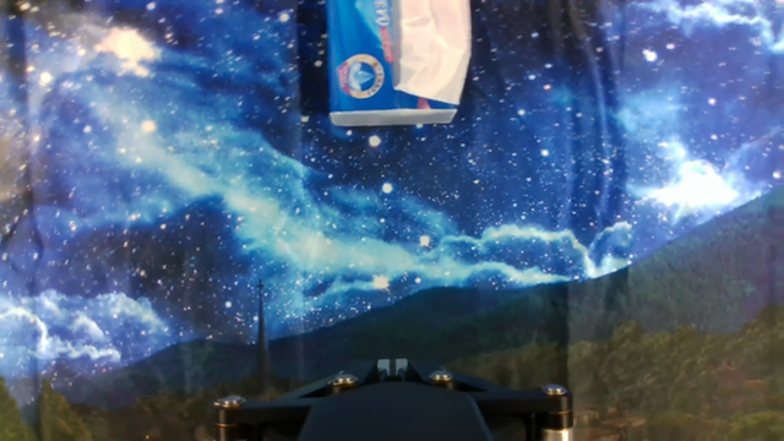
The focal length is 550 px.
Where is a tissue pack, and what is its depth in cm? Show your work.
Pixel: (398, 41)
Edges: (328, 63), (467, 63)
Size in the image = 467 − 328 = 139 px
Real size ≈ 9.9 cm
Distance = focal length × real size / size in the image = 550 × 9.9 / 139 = 39.2 cm
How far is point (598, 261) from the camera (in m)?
0.454
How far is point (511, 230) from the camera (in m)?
0.449
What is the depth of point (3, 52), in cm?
41.9
